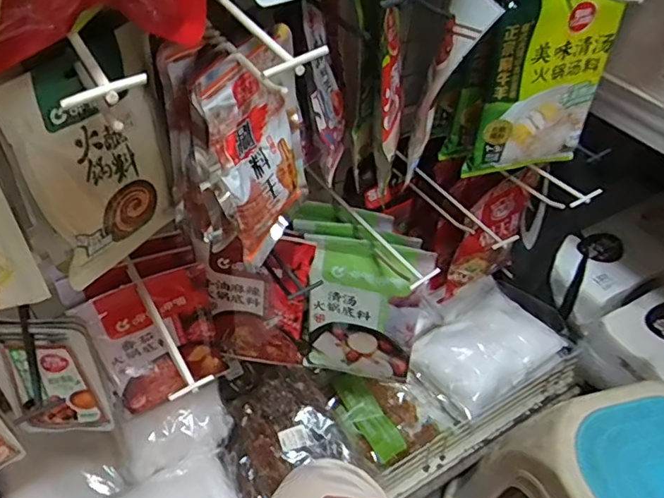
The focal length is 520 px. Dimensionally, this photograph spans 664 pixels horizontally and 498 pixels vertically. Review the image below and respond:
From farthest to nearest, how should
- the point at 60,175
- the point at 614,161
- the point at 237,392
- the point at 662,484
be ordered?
the point at 614,161 > the point at 237,392 > the point at 662,484 > the point at 60,175

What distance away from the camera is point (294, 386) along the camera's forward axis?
81.1cm

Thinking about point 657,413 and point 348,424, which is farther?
point 348,424

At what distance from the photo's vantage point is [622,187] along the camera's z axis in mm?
1340

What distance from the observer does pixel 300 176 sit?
0.499 meters

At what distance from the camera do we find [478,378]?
0.861 meters

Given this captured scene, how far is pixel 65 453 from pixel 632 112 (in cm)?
93.6

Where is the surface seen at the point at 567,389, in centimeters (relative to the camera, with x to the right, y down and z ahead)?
(39.5, 23.6, 92.6)

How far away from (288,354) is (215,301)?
0.446ft

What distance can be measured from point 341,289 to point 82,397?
329 mm

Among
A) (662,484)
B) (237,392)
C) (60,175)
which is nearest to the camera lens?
(60,175)

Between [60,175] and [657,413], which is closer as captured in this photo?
[60,175]

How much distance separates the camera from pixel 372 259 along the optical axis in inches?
25.05

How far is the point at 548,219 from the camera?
2.784ft

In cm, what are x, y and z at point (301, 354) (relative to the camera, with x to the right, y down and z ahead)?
(-4.5, 15.2, 76.3)

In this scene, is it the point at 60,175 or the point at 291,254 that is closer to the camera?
the point at 60,175

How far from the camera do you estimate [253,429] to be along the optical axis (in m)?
0.772

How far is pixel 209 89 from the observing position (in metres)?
0.351

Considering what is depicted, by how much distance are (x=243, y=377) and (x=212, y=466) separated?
171mm

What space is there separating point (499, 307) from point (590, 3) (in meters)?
0.524

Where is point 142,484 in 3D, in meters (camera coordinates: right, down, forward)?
(-0.259, 0.320, 0.711)

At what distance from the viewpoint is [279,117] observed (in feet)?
1.455

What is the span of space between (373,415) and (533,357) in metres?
0.270
